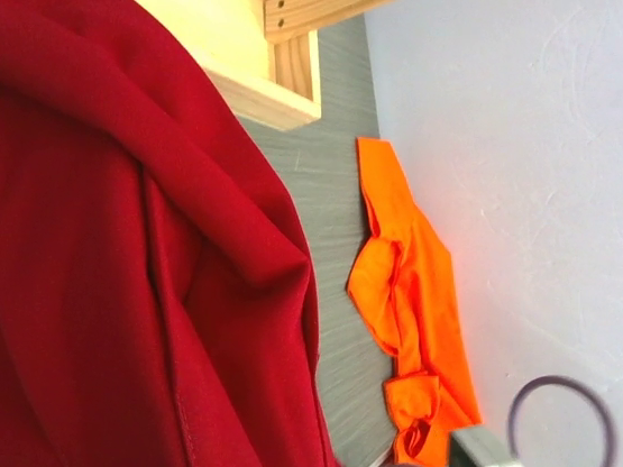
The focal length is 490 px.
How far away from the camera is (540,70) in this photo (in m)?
0.491

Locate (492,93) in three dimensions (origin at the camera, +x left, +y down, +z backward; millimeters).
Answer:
(-184, -143, -516)

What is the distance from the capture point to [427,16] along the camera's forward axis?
0.539m

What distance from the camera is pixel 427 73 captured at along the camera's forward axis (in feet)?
1.794

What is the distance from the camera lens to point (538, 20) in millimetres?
488

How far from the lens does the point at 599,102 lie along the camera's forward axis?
46.8 cm

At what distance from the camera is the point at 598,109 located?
1.540 feet

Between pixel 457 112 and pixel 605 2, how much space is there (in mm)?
154

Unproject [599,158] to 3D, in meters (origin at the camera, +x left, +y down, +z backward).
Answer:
(-0.267, -0.069, -0.472)

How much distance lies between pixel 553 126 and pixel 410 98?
15.0 cm

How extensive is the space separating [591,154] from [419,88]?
0.184 meters

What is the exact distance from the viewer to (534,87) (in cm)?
49.5

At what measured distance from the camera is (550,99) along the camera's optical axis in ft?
1.605

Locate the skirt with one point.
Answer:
(21, 253)

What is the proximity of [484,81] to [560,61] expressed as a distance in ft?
0.228
